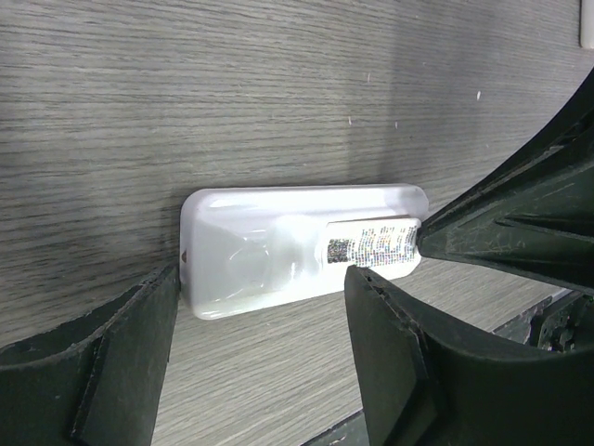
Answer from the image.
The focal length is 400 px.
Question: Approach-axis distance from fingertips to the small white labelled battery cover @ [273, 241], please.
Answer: 1.2 centimetres.

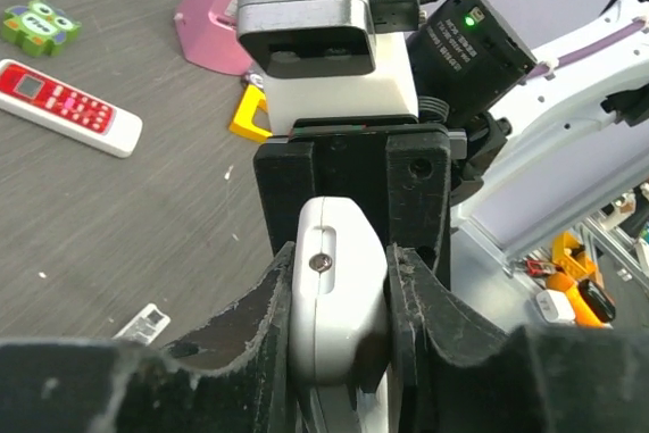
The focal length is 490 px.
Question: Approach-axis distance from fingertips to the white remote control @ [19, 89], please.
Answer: 27.7 centimetres.

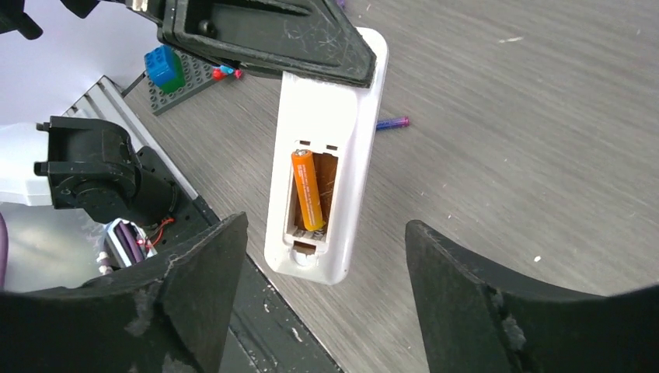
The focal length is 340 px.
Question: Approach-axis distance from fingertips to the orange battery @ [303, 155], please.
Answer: 3.1 centimetres.

